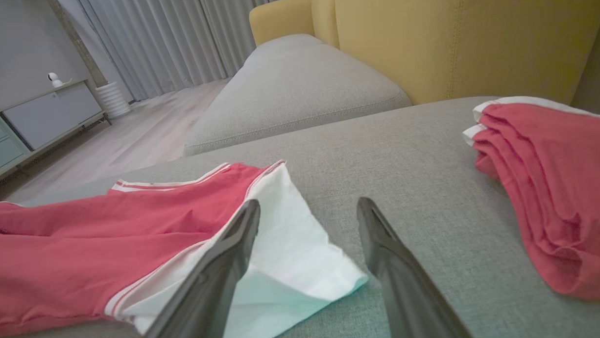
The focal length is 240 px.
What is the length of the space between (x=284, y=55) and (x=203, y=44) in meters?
2.617

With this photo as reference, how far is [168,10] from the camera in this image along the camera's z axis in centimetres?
307.3

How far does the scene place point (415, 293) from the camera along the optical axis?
0.201ft

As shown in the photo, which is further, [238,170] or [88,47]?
[88,47]

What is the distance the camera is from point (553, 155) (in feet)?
0.452

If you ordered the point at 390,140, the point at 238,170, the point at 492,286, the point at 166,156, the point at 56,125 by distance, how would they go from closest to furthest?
the point at 492,286 < the point at 238,170 < the point at 390,140 < the point at 166,156 < the point at 56,125

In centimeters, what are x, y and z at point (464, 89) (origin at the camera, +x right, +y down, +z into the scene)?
(31.7, -15.3, 46.4)

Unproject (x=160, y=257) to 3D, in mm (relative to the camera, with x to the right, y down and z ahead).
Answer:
(-102, 65, 173)

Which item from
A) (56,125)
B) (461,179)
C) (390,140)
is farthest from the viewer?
(56,125)

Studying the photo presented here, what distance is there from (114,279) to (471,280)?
22.4 centimetres

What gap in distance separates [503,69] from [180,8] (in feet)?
12.050

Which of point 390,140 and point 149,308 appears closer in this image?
point 149,308

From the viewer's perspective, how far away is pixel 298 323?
0.130 m

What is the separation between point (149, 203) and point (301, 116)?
14.56 inches

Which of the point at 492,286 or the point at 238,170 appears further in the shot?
the point at 238,170

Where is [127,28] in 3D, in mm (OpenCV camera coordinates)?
(-2188, -1780, 3140)

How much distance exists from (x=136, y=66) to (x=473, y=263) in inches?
166.64

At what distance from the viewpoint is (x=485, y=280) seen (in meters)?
0.128

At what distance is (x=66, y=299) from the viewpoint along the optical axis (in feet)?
0.499

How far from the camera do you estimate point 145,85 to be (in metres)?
3.496

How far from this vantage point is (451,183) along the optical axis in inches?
7.72

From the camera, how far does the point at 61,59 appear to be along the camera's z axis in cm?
258.7

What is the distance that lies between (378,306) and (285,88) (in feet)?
1.994
